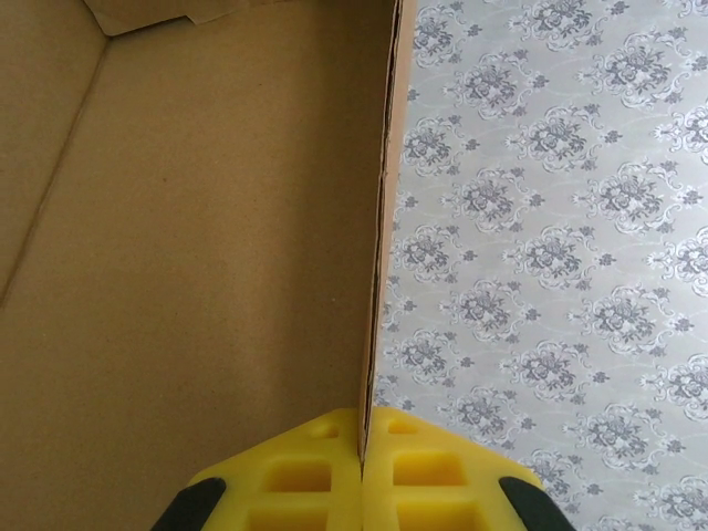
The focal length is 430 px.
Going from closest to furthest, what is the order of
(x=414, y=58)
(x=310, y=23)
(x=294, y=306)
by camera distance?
(x=294, y=306)
(x=310, y=23)
(x=414, y=58)

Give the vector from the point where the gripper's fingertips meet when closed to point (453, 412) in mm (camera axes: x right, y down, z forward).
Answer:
(107, 127, 386)

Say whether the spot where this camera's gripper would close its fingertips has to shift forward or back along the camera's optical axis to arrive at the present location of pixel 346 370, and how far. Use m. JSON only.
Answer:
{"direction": "forward", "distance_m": 0.027}

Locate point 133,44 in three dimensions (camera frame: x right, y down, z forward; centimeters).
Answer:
(-9.8, -9.8, 18.9)

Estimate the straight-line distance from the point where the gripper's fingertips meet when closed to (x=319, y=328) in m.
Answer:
0.042

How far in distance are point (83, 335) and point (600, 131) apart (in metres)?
0.444

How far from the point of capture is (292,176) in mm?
148

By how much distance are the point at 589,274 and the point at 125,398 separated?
16.30 inches

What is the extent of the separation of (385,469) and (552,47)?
1.528 feet

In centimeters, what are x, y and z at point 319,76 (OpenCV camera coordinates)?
(-1.3, -6.9, 15.7)

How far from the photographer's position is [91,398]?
0.146 meters

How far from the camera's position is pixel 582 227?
0.419m

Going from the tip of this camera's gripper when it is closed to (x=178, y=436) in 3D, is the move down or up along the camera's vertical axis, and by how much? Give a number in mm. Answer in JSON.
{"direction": "down", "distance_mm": 18}

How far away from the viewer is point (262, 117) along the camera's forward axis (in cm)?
15.8

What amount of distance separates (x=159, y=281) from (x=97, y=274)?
0.027 m

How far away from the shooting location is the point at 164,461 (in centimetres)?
13.5

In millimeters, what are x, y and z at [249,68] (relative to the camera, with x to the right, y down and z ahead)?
(-41, -76, 165)

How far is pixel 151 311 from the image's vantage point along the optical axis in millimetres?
148

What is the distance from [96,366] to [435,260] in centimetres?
37.3

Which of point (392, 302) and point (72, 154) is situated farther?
point (392, 302)

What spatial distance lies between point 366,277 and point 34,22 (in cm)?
17.5

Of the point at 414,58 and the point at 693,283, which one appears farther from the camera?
the point at 414,58

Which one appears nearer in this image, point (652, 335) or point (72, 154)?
point (72, 154)

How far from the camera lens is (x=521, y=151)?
1.423ft

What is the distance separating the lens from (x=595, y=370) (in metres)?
0.425

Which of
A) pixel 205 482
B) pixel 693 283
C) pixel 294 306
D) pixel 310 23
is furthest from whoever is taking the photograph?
pixel 693 283

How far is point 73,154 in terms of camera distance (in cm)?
17.7
